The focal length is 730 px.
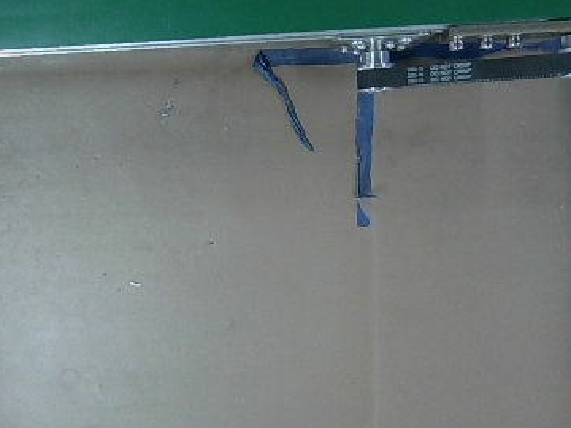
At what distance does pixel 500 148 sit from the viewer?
0.439 metres

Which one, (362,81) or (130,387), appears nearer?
(362,81)

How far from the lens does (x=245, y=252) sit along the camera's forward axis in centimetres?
44.8

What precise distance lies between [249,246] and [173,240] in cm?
4.7

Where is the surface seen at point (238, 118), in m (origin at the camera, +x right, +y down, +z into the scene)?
(-0.028, -0.058, 0.439)

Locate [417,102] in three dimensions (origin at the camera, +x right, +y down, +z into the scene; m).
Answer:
(0.078, -0.066, 0.436)

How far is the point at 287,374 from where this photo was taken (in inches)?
17.91

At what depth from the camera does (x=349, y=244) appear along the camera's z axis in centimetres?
44.6

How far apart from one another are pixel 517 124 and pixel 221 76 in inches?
7.02

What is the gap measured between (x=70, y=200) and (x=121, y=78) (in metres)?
0.081

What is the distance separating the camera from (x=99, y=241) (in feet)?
1.470

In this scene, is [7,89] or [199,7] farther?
[7,89]

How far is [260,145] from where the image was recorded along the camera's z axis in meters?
0.440

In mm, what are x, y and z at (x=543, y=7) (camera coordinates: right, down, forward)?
(126, -101, 359)

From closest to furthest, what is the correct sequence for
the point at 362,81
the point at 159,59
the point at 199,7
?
the point at 199,7
the point at 362,81
the point at 159,59

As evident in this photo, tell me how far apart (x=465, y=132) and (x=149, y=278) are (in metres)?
0.210

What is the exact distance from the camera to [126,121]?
44.0 cm

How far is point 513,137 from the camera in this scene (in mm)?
438

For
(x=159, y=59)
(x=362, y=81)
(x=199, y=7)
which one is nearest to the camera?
(x=199, y=7)

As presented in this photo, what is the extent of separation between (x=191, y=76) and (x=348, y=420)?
0.761ft

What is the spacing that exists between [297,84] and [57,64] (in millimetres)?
145

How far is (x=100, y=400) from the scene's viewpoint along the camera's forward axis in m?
0.459

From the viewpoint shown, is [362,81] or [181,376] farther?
[181,376]
